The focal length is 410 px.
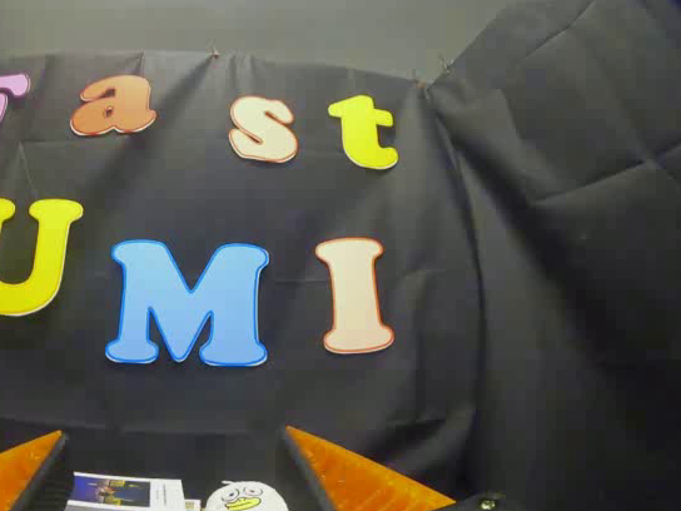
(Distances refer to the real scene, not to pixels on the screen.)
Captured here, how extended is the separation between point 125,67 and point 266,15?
166.8cm

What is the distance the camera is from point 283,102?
1.080 meters

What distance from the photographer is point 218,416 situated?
79.3cm

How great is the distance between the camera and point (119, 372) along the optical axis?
2.439 ft

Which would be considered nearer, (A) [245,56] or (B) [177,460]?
(B) [177,460]

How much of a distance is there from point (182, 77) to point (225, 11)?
1.646 meters

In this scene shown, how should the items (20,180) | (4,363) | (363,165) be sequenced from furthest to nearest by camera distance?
(363,165)
(20,180)
(4,363)

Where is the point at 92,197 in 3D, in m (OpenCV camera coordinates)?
(-0.568, -0.168, 0.826)

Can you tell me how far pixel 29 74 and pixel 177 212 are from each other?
718mm

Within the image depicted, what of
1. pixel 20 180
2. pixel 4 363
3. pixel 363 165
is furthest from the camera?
pixel 363 165

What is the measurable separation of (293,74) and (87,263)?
851mm

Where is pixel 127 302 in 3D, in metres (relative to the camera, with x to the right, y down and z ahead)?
(-0.452, 0.116, 0.789)

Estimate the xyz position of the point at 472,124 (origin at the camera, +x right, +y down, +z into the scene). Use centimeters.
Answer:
(41.0, -41.3, 109.4)

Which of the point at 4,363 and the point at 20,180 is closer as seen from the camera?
the point at 4,363

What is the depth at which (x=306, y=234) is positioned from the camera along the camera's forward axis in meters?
0.972

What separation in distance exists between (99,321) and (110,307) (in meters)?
0.044

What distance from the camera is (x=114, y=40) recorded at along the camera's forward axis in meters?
2.134

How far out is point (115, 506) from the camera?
0.427 m

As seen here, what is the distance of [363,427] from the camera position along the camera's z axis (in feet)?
2.824

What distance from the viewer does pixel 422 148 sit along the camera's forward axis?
1147mm

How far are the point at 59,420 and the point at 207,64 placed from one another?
45.14 inches

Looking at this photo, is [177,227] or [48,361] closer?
[48,361]

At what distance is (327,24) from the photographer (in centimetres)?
230.6
